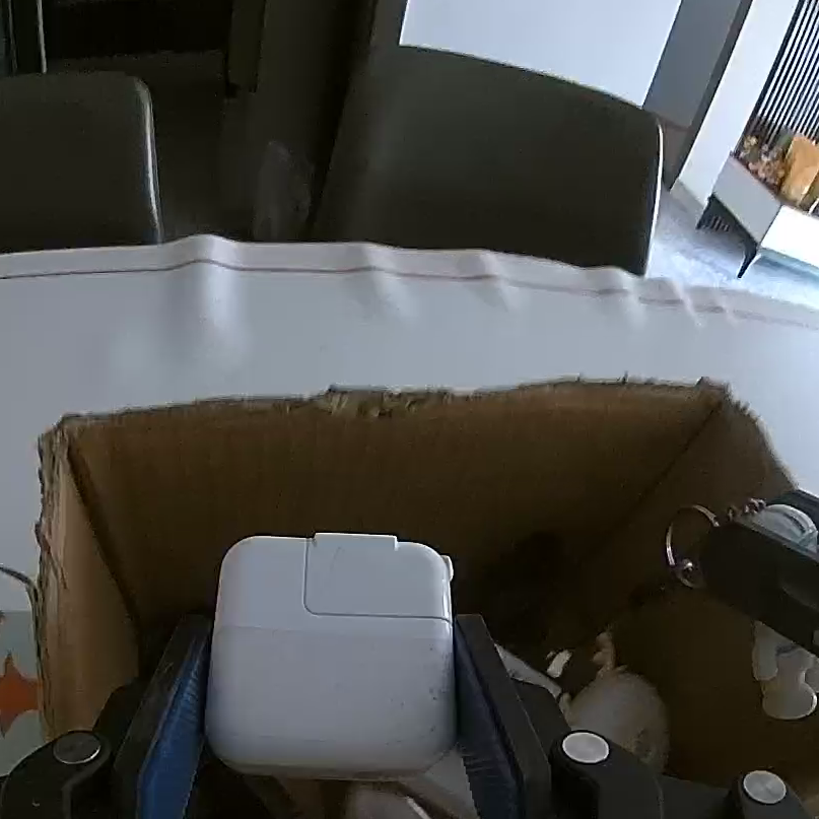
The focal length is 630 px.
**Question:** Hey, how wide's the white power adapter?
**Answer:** 1.7 in

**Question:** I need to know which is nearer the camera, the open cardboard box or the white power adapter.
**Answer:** the white power adapter

